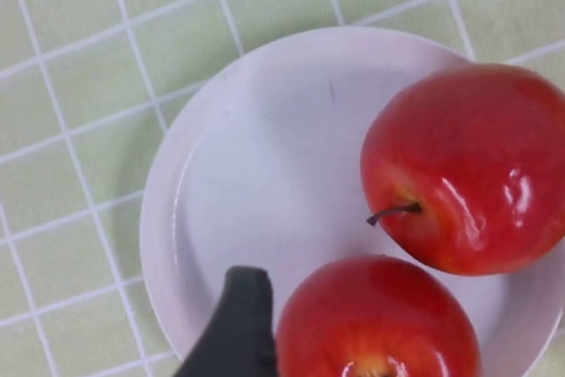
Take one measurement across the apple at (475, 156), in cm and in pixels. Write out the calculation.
Actual size ≈ 7.6 cm
Edges: (475, 64), (475, 274)
Size in the image = 274 − 64 = 210 px
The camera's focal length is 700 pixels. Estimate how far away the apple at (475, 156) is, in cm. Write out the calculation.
Depth = focal length × actual size / size in the image = 700 × 7.6 / 210 = 25.3 cm
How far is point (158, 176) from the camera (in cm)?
32.2
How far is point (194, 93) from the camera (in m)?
0.337
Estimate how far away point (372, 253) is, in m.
0.321
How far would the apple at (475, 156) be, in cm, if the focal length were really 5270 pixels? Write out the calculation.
Depth = focal length × actual size / size in the image = 5270 × 7.6 / 210 = 190.7 cm
